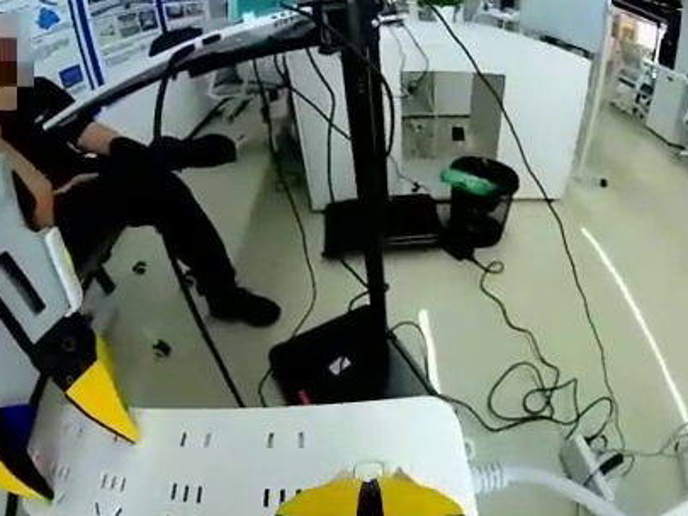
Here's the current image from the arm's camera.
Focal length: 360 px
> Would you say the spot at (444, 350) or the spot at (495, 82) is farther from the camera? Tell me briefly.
The spot at (495, 82) is further away.
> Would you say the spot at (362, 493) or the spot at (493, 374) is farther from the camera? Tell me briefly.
The spot at (493, 374) is further away.
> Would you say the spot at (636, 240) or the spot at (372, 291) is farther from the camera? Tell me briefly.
The spot at (636, 240) is further away.
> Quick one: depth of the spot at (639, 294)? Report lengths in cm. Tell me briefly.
Approximately 104.8 cm.
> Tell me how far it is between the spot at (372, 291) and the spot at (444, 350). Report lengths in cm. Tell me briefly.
44.7 cm
